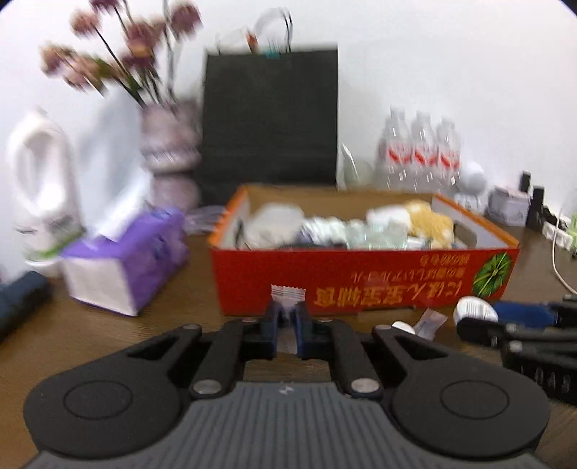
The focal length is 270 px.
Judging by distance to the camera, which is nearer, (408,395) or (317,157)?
(408,395)

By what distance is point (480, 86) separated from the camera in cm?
45.3

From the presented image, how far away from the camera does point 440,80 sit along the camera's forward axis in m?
0.468

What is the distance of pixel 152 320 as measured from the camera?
22.8 cm

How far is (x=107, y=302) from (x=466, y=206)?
0.693 m

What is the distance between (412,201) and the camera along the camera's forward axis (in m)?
0.421

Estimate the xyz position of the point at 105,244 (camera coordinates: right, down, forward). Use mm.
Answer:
(-172, 3, 213)

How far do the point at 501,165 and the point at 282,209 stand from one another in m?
0.610

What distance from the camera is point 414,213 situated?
37.2 centimetres

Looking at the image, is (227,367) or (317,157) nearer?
(227,367)

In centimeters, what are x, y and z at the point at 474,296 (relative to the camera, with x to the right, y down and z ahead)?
(20.6, 5.9, 24.0)

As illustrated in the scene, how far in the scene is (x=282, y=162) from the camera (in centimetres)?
47.1

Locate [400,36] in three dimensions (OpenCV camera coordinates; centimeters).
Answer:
(25.6, -46.3, 43.6)

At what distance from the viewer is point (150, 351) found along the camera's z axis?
7.4 cm

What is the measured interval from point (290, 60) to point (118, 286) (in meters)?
0.445

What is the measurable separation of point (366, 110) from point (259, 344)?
0.569 meters

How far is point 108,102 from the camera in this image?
1.759 feet

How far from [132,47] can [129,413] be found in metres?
0.497

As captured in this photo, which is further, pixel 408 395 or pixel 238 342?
pixel 238 342

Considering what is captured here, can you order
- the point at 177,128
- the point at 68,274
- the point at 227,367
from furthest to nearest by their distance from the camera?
1. the point at 177,128
2. the point at 68,274
3. the point at 227,367

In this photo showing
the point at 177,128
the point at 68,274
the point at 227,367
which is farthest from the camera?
the point at 177,128

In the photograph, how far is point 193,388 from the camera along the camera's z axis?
5.6 cm

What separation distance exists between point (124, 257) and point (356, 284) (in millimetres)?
208
